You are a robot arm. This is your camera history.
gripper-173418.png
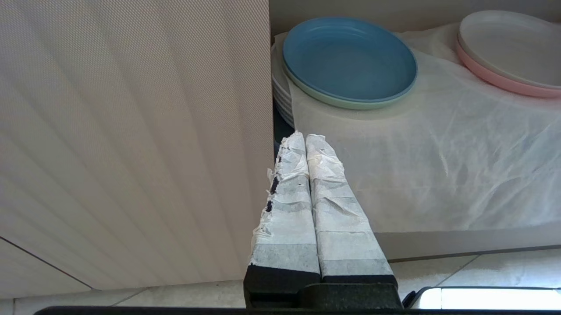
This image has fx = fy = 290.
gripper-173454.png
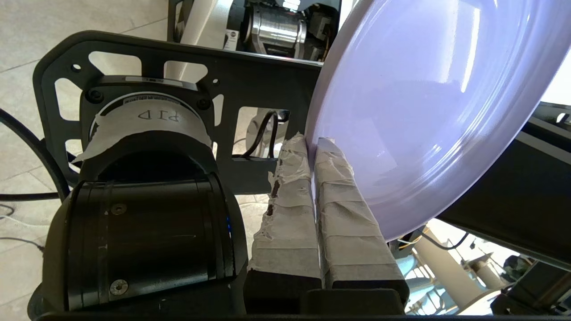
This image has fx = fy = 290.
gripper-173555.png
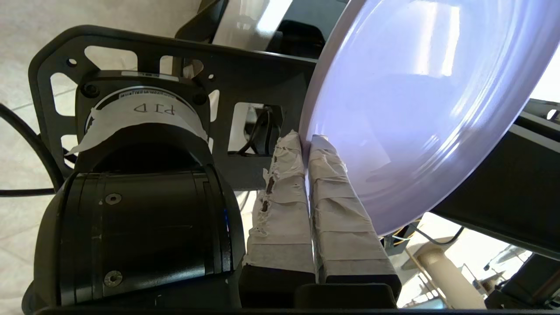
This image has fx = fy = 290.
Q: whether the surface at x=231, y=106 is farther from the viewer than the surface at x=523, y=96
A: yes
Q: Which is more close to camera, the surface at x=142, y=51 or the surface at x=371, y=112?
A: Going with the surface at x=371, y=112.
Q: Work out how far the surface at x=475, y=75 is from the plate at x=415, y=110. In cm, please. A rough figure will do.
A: The distance is about 5 cm.
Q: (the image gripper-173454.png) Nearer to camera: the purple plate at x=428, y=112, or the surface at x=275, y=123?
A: The purple plate at x=428, y=112.
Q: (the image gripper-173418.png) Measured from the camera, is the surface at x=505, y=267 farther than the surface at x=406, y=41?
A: yes
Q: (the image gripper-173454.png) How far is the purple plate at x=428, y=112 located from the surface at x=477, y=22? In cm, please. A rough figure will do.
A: roughly 6 cm
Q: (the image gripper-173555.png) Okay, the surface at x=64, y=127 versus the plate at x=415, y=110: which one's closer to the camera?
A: Going with the plate at x=415, y=110.
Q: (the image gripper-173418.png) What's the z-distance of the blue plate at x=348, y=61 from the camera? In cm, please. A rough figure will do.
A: 43 cm or so.
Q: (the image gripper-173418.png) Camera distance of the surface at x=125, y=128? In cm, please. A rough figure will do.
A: Around 27 cm.
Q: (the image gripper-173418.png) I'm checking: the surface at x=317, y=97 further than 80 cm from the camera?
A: no
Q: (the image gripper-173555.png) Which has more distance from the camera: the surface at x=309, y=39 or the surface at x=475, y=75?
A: The surface at x=309, y=39 sits farther back.
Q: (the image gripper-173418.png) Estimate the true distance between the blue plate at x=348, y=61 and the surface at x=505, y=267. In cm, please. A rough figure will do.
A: Just about 65 cm.
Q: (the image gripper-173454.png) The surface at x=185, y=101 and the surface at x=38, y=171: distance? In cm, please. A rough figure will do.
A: It comes to 122 cm.
